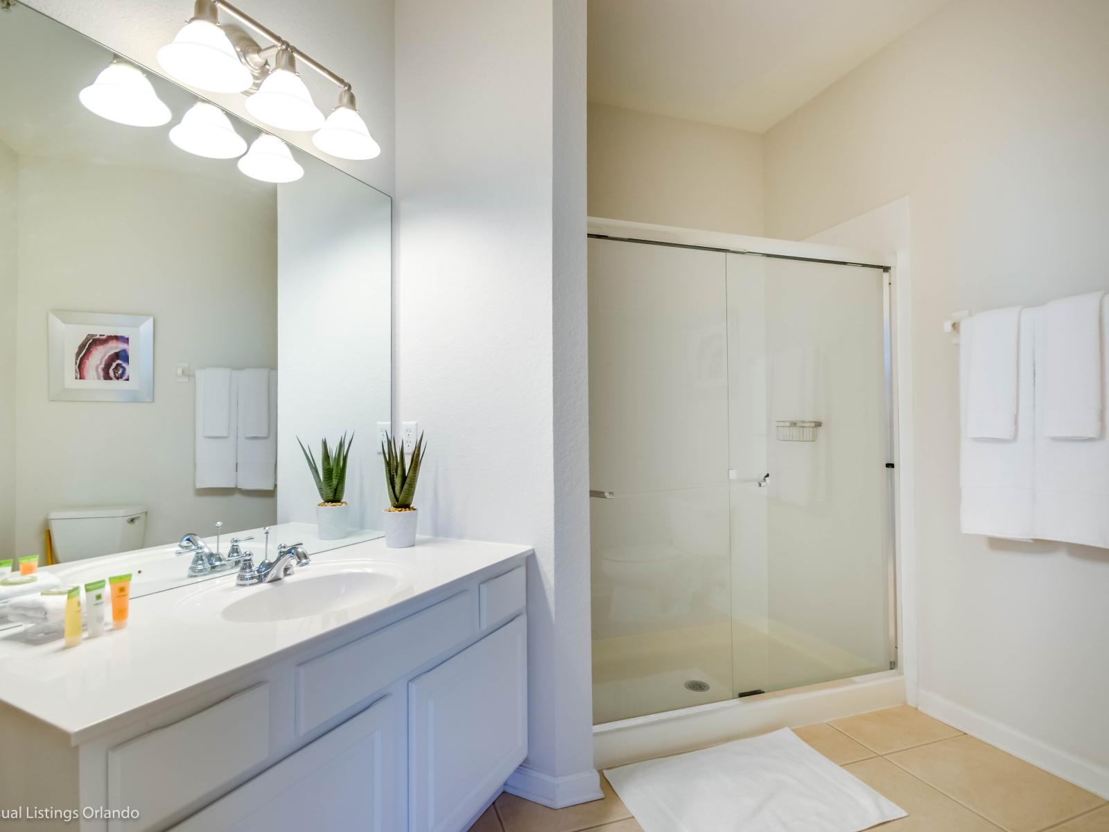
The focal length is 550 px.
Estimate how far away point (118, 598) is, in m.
0.997
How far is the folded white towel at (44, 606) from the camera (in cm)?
93.6
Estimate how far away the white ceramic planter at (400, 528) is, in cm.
164.4
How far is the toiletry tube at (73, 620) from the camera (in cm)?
91.0
